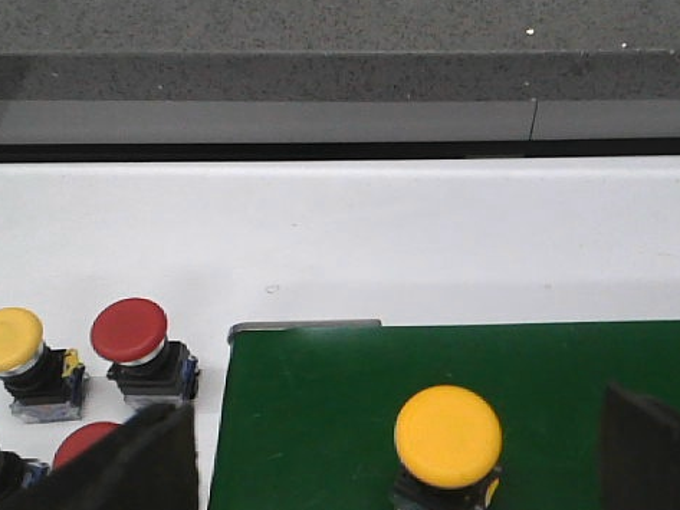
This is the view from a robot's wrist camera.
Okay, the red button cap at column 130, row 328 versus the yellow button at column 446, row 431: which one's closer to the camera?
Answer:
I'd say the yellow button.
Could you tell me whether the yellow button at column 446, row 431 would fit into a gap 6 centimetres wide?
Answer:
Yes
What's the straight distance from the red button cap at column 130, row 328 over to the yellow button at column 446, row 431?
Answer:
Roughly 18 centimetres.
